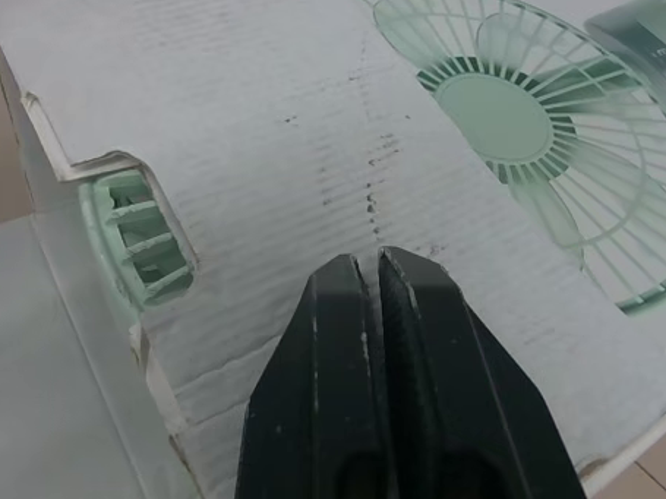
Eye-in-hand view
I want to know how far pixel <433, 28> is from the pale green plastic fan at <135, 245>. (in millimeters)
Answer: approximately 102mm
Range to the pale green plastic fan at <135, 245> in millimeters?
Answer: approximately 102mm
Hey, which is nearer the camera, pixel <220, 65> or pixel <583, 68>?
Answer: pixel <220, 65>
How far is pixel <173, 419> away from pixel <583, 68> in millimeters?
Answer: approximately 143mm
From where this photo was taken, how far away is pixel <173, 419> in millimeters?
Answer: approximately 85mm
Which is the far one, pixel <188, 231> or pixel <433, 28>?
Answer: pixel <433, 28>
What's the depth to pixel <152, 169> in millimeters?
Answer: approximately 104mm
